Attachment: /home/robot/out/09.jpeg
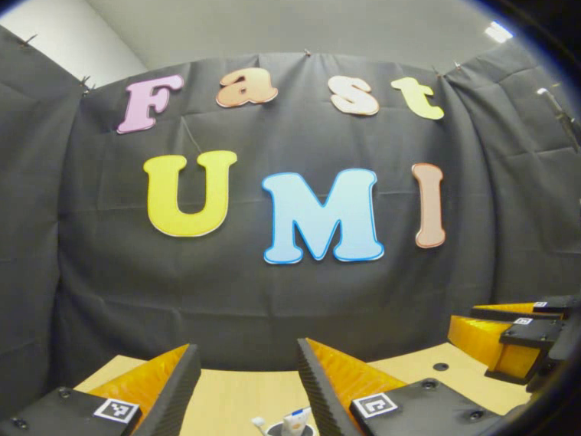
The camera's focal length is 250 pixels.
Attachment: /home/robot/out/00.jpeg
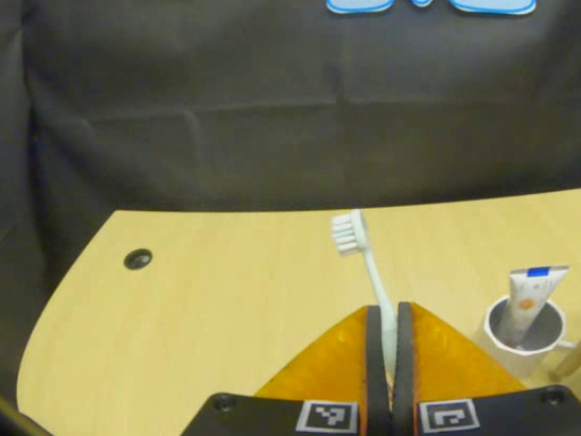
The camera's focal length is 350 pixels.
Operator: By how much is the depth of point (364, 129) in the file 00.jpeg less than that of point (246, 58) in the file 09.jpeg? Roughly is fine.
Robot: 11 in
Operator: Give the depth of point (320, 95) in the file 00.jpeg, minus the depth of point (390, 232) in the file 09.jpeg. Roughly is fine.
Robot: -8 in
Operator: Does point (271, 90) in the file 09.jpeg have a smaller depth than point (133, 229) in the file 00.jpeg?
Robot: no
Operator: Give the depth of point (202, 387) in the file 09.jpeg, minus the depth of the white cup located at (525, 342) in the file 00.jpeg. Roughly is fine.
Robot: 8 in
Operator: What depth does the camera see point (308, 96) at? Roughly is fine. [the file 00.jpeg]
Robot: 25 in
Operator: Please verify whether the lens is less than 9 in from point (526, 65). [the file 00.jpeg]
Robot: no
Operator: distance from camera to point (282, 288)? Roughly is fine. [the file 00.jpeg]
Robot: 19 in
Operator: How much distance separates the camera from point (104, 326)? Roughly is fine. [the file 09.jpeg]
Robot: 26 in
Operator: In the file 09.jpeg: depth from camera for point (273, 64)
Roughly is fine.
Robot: 35 in
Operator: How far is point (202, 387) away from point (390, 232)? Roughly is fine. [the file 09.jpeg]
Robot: 32 in
